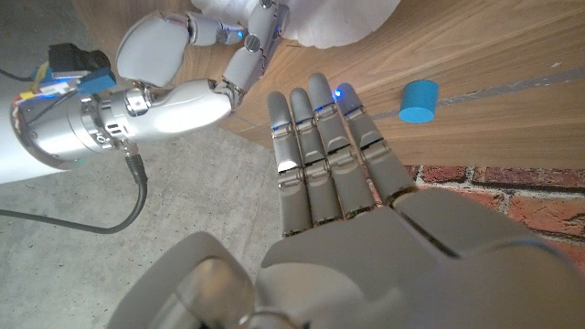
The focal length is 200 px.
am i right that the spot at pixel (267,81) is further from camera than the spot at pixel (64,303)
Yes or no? No
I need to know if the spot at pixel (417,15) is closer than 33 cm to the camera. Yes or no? Yes
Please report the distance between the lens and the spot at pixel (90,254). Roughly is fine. About 70 cm
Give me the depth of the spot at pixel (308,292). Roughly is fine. About 6 cm
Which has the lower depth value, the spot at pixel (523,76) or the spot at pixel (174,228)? The spot at pixel (523,76)
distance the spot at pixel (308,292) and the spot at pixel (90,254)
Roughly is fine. About 97 cm
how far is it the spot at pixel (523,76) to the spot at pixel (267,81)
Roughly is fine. About 36 cm
